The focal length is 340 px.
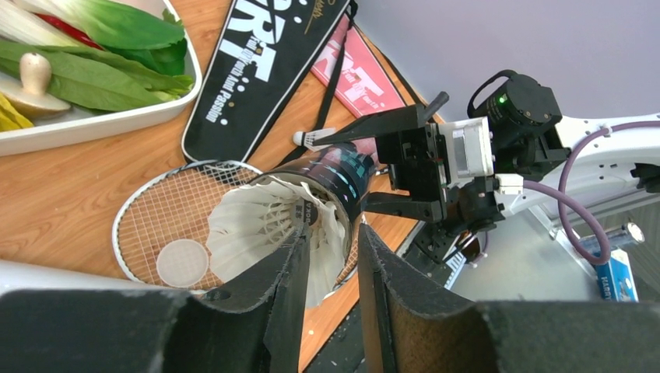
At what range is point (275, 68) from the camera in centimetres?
66.8

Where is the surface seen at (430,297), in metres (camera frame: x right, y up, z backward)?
(0.020, -0.023, -0.073)

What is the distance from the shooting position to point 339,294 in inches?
22.12

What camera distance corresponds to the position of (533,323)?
32 millimetres

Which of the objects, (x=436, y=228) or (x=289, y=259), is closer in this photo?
(x=289, y=259)

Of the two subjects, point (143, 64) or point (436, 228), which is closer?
point (143, 64)

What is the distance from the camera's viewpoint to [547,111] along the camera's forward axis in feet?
1.075

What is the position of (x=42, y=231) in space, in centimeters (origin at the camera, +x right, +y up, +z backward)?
(-37.4, -5.4, -42.3)

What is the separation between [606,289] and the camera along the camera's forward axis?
33.38 inches

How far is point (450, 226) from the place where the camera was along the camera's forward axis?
0.685m

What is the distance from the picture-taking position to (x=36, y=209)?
0.430 metres

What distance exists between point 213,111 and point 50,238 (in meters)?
0.292

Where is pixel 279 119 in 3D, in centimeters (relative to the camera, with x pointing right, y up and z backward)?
(-10.9, 13.5, -64.4)

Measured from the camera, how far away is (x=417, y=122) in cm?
30.8

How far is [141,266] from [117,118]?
0.200 metres

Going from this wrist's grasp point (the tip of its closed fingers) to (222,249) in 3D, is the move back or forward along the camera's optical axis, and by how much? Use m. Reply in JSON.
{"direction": "forward", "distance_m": 0.030}

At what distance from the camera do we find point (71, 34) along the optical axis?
1.600 feet

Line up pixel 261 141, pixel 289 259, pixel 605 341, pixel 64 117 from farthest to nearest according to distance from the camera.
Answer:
1. pixel 261 141
2. pixel 64 117
3. pixel 289 259
4. pixel 605 341

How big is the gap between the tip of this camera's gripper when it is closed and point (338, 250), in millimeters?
16

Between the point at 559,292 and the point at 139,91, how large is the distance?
3.125 ft

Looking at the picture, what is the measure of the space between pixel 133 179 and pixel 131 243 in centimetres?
10.0

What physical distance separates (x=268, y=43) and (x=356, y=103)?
219 mm

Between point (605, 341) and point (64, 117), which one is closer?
point (605, 341)

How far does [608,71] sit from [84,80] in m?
0.893

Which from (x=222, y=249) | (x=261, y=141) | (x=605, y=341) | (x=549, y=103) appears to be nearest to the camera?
(x=605, y=341)

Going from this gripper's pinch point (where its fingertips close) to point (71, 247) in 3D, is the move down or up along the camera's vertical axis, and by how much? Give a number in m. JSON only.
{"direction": "down", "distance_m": 0.057}

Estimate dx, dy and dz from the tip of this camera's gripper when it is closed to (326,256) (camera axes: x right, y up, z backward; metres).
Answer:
(-0.003, -0.014, -0.011)
